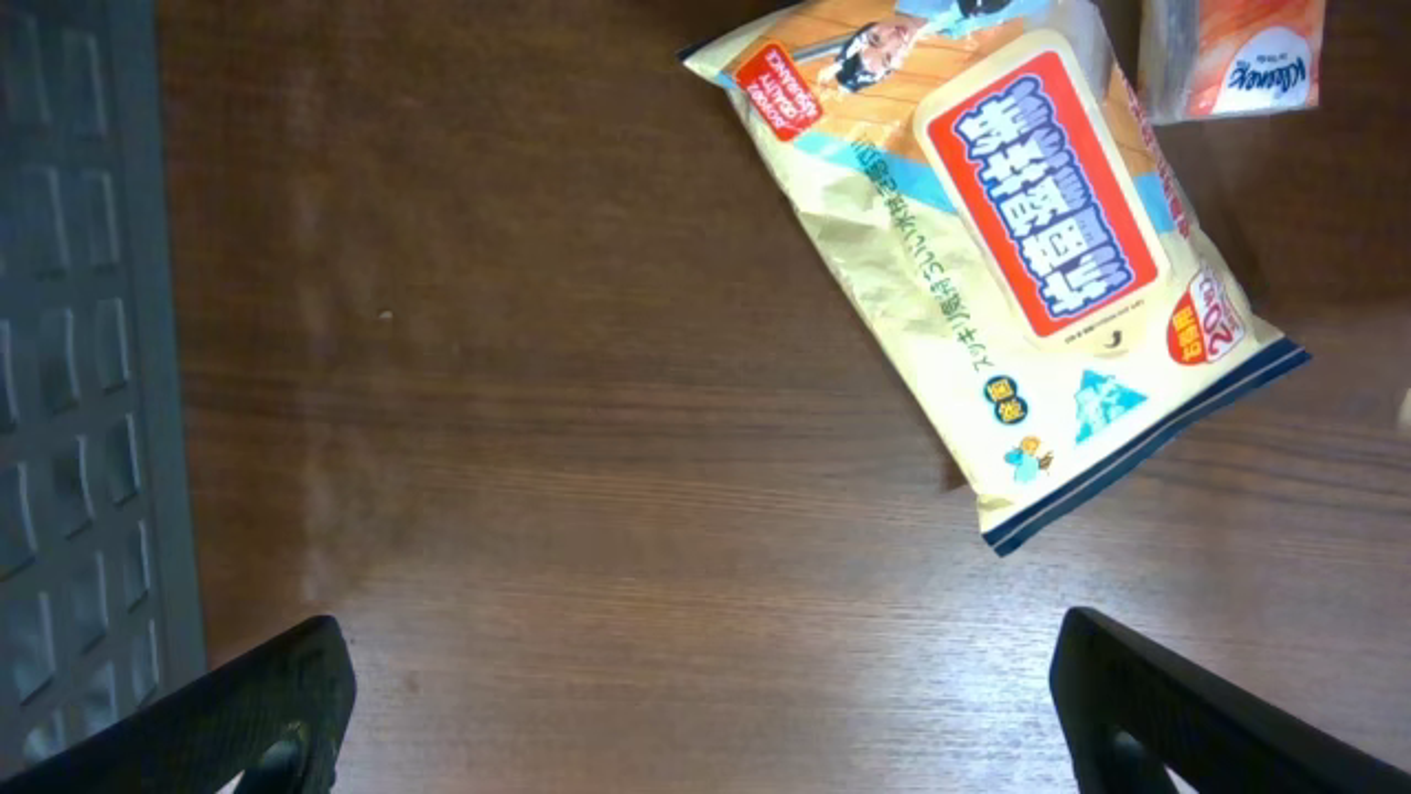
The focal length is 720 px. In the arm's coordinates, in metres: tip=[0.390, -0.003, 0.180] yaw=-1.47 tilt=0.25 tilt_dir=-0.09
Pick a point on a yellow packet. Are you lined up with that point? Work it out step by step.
Yellow packet: pixel (949, 129)
Going straight down, the gripper lands at: (683, 384)
Error right in the image ≈ 0.087 m
Error up in the image ≈ 0.091 m
Image right, in the arm's axes = (cos(yaw), sin(yaw)) = (cos(-1.47), sin(-1.47)) = (0.101, -0.995)
Image up, in the arm's axes = (-sin(yaw), cos(yaw)) = (0.995, 0.101)
Move = error right × image right + error up × image up = 0.087 × (0.101, -0.995) + 0.091 × (0.995, 0.101) = (0.099, -0.077) m
Target = tip + move = (0.390, -0.003) + (0.099, -0.077) = (0.489, -0.080) m
Length of the move = √(0.099² + (-0.077)²) = 0.125 m
Lined up (within 0.02 m)? 0.125 ≥ 0.02, so no
